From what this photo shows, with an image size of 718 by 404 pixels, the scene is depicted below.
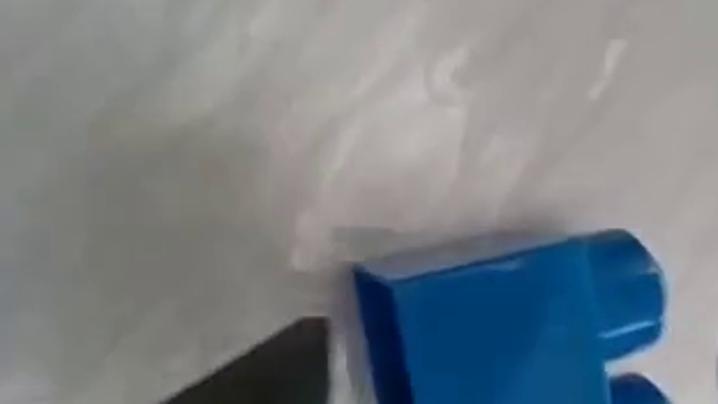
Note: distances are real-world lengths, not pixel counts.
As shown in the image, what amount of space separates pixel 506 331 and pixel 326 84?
0.063 meters

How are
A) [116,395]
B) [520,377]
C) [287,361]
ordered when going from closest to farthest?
[287,361] → [520,377] → [116,395]

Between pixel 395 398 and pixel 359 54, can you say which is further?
pixel 359 54

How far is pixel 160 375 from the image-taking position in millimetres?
149

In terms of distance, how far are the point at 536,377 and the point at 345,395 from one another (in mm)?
46

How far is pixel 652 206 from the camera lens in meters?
0.172

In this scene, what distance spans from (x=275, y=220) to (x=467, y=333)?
0.048 m

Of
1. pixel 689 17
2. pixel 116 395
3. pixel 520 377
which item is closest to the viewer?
pixel 520 377

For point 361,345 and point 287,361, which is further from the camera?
point 361,345

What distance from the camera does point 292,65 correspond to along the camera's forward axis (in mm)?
154

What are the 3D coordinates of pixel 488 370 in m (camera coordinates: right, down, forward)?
(0.022, 0.029, 0.126)

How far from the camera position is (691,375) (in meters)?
0.175

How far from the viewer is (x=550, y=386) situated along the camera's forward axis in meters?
0.128

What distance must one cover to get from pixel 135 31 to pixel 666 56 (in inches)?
4.61

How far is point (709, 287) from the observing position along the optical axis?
0.576 ft

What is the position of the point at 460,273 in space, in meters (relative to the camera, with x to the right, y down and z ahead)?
(0.017, 0.012, 0.126)

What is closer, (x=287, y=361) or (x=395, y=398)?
(x=287, y=361)

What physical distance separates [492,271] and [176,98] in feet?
0.227

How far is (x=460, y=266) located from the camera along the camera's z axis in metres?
0.127

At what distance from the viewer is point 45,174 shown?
14.5 cm

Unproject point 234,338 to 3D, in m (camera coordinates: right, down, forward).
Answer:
(-0.024, 0.027, 0.152)

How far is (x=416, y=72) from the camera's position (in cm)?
16.0

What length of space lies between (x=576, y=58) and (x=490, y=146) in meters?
0.029
